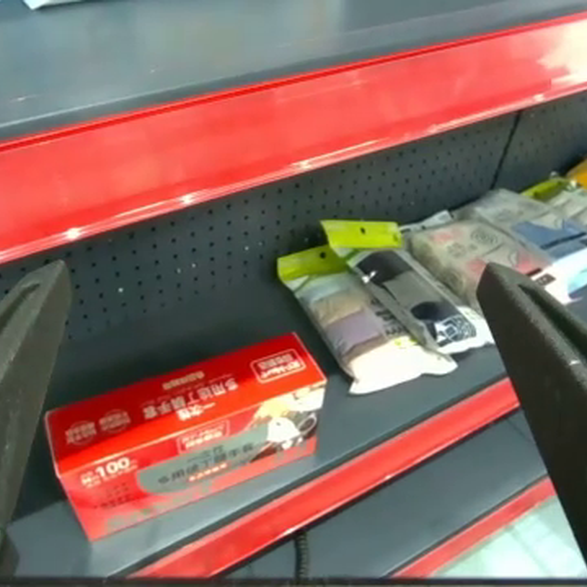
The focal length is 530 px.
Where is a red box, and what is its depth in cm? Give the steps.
Location: (185, 432)
Edge pixels: (61, 479), (324, 391)
Apparent size = √((324 − 61)² + (479 − 391)²) = 277 px
Actual size ≈ 23.6 cm
Depth = focal length × actual size / apparent size = 530 × 23.6 / 277 = 45.2 cm
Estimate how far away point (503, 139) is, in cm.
81.3
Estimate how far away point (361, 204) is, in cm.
76.6
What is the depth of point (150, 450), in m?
0.440
